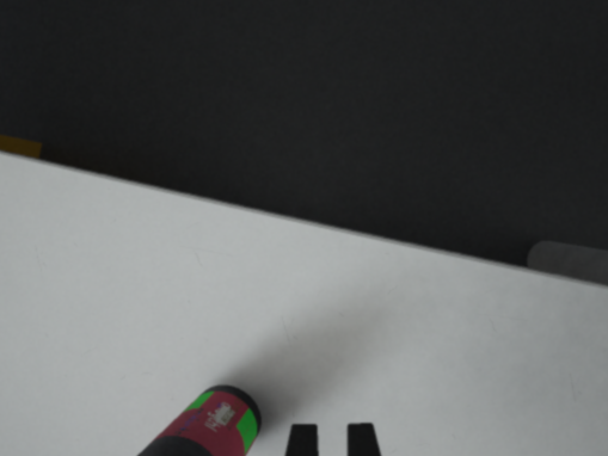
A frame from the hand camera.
**Question:** Verify: the bottle @ [197, 449] has smaller depth from the camera than the spot at [142, 88].
**Answer:** yes

**Question:** please estimate depth for the spot at [116, 346]
(Unit: cm)
**Answer:** 37.2

**Question:** How far is the bottle @ [197, 449] away from the spot at [415, 63]? (Unit: cm)
**Answer:** 105.2

**Question:** Would you say the spot at [415, 63] is behind the spot at [569, 332], depth-wise, from the camera's view?
**Answer:** yes

**Question:** Estimate the camera's range to the spot at [22, 29]. (Unit: cm)
**Answer:** 129.5

**Question:** In this image, which is closer: the spot at [380, 167] or the spot at [433, 445]?
**Answer:** spot at [433, 445]

